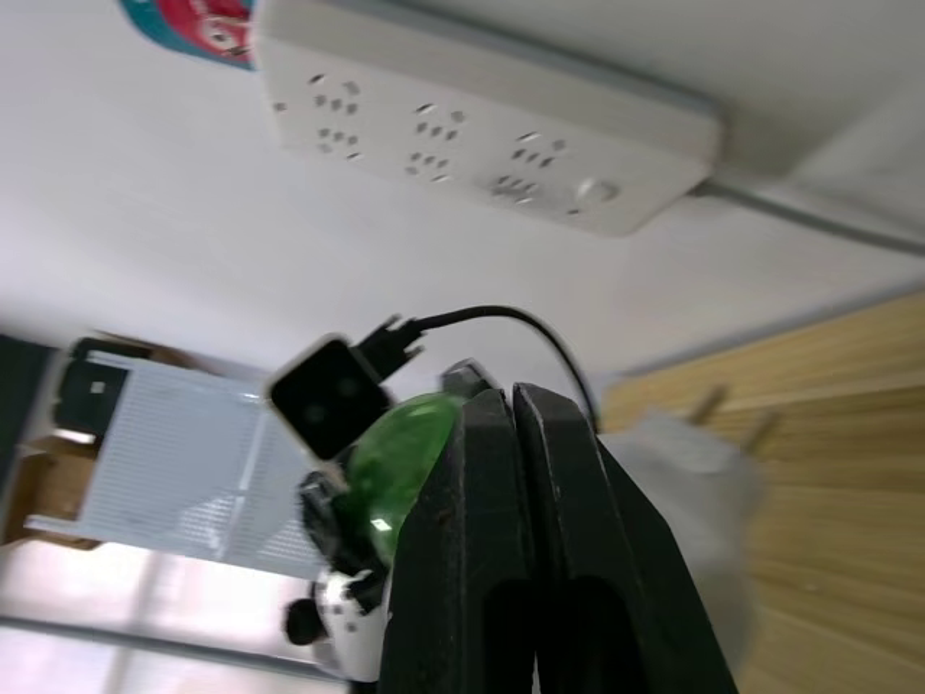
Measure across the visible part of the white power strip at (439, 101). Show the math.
Physical size: about 18.0 cm
Edge pixels: (254, 49), (706, 177)
Apparent size = sqrt((706 - 254)^2 + (177 - 49)^2) = 470 px
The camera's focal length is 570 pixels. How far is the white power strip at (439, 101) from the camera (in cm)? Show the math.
Distance = focal length * physical size / apparent size = 570 * 18.0 / 470 = 21.8 cm
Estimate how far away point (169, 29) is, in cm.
24.0
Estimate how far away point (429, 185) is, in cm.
26.8
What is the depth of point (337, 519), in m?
0.193
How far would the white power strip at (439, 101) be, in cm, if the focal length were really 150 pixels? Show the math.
Distance = focal length * physical size / apparent size = 150 * 18.0 / 470 = 5.7 cm
